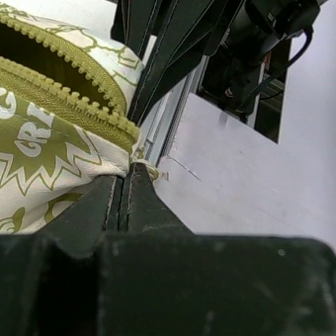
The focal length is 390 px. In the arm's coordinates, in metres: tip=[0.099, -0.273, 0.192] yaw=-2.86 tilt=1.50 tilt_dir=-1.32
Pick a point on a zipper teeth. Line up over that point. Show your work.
Zipper teeth: pixel (51, 88)
Going straight down, the gripper lands at: (127, 171)
Error right in the picture ≈ -0.035 m
Error up in the picture ≈ 0.015 m
Picture right, in the arm's axes = (cos(yaw), sin(yaw)) = (cos(-2.86), sin(-2.86)) = (-0.961, -0.278)
Picture up, in the arm's axes = (-sin(yaw), cos(yaw)) = (0.278, -0.961)
Move = error right × picture right + error up × picture up = -0.035 × (-0.961, -0.278) + 0.015 × (0.278, -0.961) = (0.038, -0.005) m
New position = tip + move = (0.099, -0.273) + (0.038, -0.005) = (0.137, -0.278) m
Distance to move = √(0.038² + (-0.005)²) = 0.038 m
Lined up already (within 0.02 m)? 0.038 ≥ 0.02, so no
